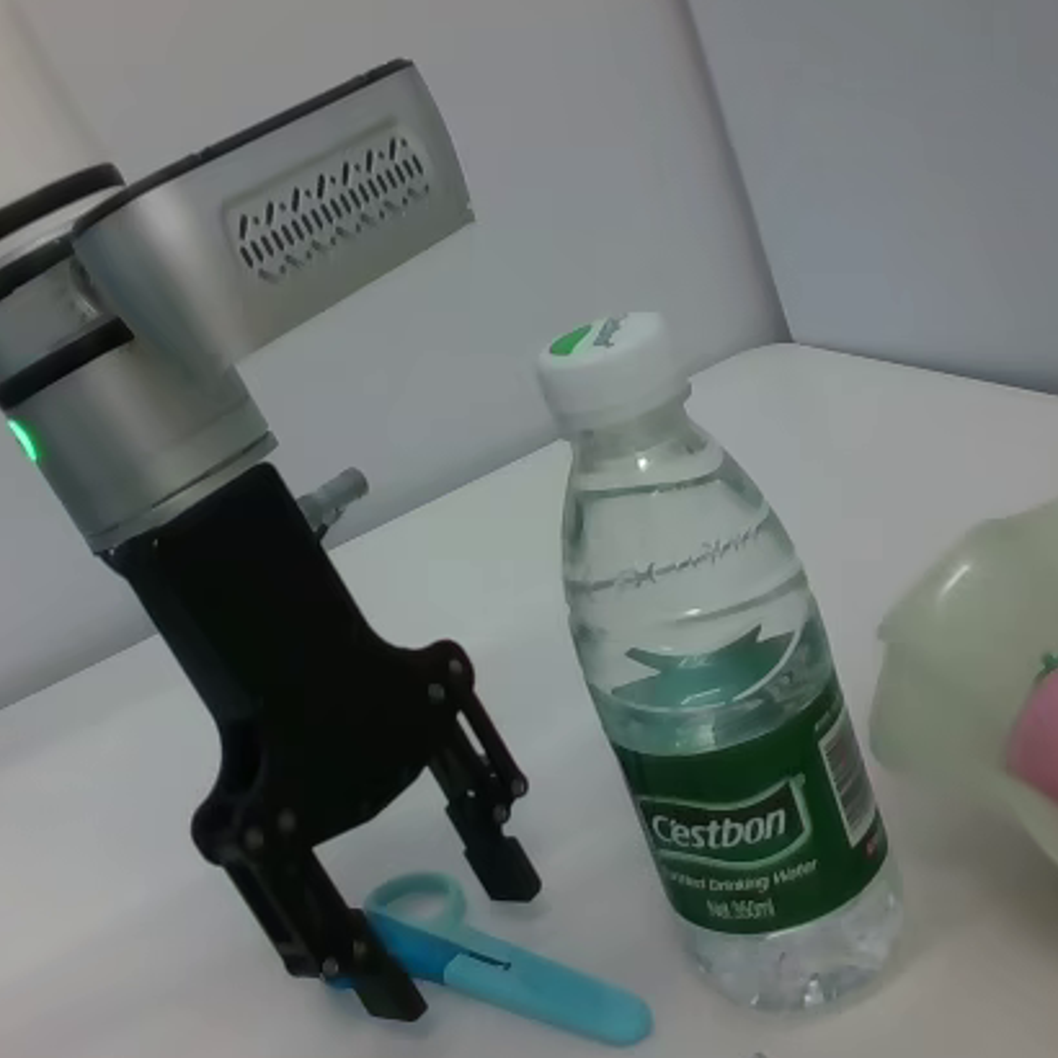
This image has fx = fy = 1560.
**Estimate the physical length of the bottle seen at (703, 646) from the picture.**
Roughly 17.9 centimeters at its longest.

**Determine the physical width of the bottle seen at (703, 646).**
Around 5.7 centimeters, I'd say.

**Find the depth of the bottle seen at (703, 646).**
It's roughly 36.0 centimeters from the lens.

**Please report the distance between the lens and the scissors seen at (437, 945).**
That's 46.2 centimeters.

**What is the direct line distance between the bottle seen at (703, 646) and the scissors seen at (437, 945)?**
Looks like 15.5 centimeters.

